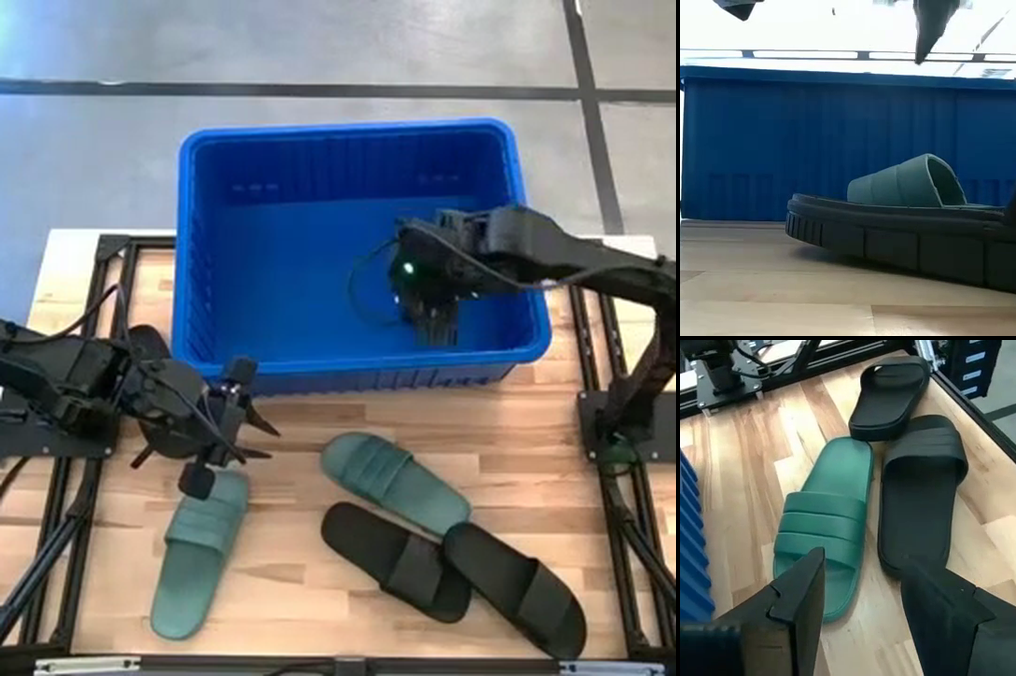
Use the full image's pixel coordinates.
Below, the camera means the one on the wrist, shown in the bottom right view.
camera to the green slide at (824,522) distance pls Looks like 32.5 cm.
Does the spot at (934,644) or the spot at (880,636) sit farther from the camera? The spot at (880,636), by depth.
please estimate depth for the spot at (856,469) I'd say 39.9 cm.
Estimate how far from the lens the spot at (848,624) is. Maybe 31.7 cm.
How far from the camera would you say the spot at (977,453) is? That's 43.5 cm.
